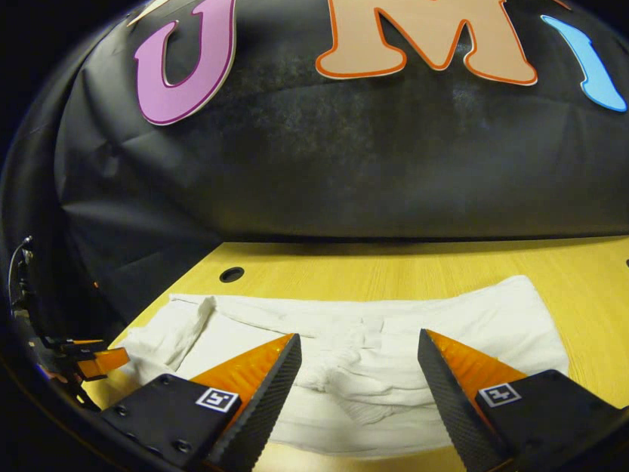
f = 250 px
Estimate how far the surface at (380,124) lies from the white trousers @ (371,336) in the physical scene. (in mm) A rough figure will do.
324 mm
How far back is the surface at (380,185) relative to the surface at (371,68), as seen by the camera in mm? A rough figure will do.
128 mm
Is the surface at (346,400) nearer to the point the photo was taken from than the white trousers @ (371,336)? Write 1 for yes and 0 for no.
1
which one is more distant the surface at (302,250) or the surface at (446,98)
The surface at (302,250)
